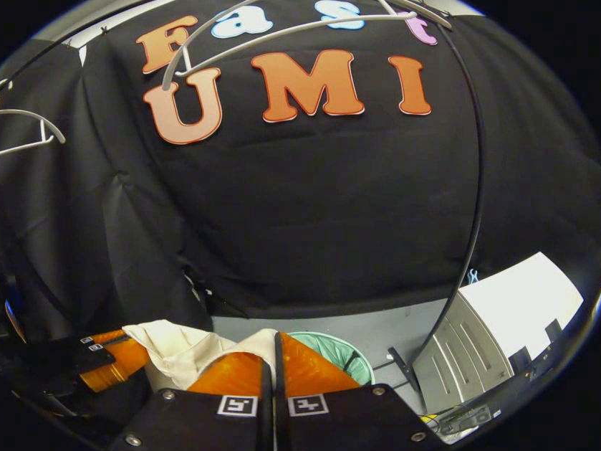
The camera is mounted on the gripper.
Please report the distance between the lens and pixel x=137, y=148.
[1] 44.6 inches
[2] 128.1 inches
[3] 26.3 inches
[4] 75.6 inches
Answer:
3
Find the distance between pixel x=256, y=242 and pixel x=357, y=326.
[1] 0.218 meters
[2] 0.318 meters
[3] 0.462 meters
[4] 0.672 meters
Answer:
4
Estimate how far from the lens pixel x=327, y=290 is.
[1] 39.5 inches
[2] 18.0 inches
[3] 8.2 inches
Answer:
1
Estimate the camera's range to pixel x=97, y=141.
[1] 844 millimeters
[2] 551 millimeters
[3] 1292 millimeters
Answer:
2
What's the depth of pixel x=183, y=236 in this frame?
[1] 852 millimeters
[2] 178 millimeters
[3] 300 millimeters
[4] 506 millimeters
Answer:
1
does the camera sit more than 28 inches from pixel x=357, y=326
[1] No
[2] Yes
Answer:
2
